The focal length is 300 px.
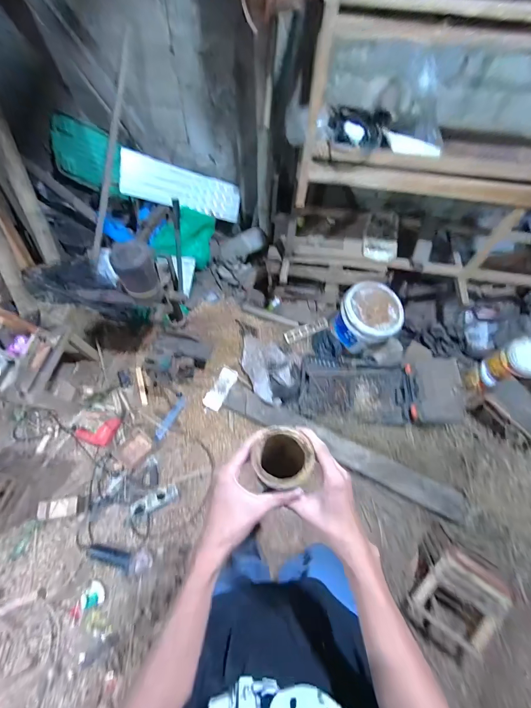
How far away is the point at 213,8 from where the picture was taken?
4.149 feet

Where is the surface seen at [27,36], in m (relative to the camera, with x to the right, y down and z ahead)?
(-1.147, -1.528, 1.448)

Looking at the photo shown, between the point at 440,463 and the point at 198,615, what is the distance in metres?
1.527

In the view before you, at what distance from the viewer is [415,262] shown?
1475 mm

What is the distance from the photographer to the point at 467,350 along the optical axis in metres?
1.766

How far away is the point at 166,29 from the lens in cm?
134.1

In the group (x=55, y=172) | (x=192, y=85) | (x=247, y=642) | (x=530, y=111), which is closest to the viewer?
(x=247, y=642)

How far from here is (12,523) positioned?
126.4cm

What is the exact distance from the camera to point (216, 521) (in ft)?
1.181

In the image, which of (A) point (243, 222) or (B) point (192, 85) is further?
(A) point (243, 222)

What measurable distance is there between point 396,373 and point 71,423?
5.535 ft

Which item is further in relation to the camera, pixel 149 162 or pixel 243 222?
pixel 243 222

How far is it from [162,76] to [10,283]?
135.1cm

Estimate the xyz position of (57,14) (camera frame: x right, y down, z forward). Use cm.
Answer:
(-90.7, -148.0, 131.1)

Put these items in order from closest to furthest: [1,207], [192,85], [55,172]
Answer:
[192,85] < [1,207] < [55,172]

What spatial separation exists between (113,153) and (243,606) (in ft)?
6.832

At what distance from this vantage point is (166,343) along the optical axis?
4.916 ft

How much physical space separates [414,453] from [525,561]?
60.3cm

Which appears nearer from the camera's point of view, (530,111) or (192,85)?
(530,111)

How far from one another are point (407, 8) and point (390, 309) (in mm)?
1170

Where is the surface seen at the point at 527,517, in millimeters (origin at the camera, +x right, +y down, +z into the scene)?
(1135, 711, 1304)

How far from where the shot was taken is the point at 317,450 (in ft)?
1.275

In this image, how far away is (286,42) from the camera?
1257 mm
